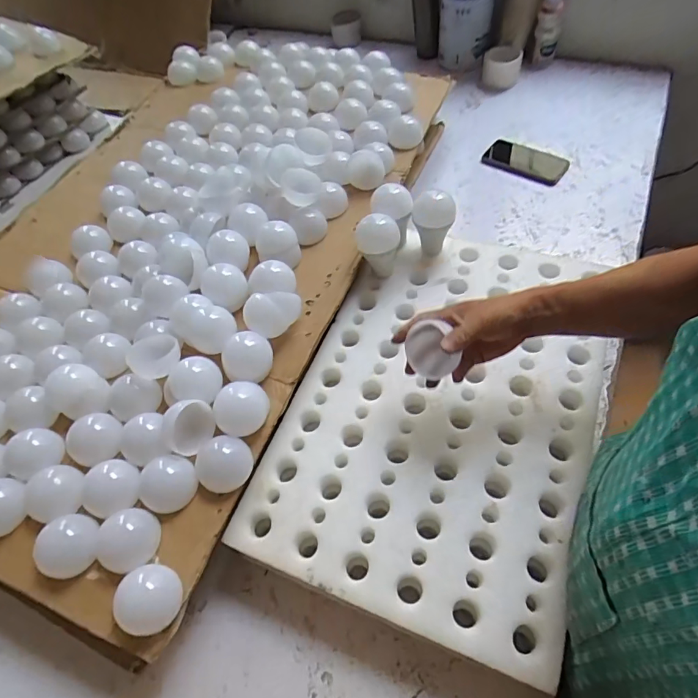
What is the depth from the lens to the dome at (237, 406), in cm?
57.7
